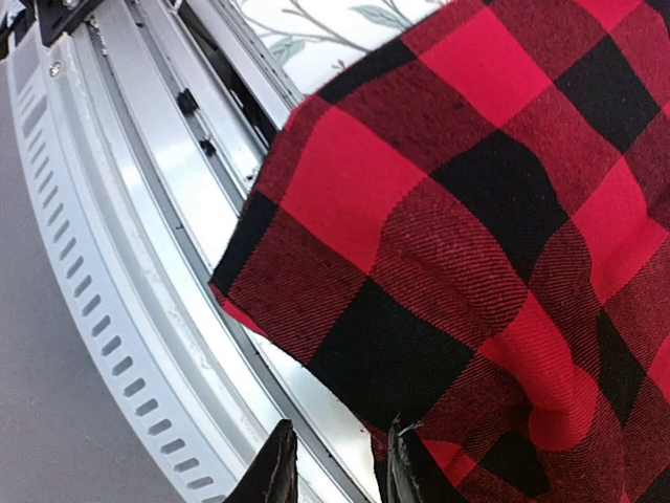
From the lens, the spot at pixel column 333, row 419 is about 125 millimetres away.
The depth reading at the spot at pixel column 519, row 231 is 91 millimetres.
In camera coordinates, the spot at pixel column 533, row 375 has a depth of 74 millimetres.
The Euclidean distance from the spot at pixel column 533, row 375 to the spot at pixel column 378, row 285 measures 49 millimetres.
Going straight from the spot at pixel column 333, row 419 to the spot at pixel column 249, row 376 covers 36 millimetres.
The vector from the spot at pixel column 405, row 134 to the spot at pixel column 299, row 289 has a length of 57 millimetres.
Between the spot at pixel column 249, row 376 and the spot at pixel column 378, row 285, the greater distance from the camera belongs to the spot at pixel column 249, row 376.
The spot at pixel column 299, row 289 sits 112 millimetres from the camera.
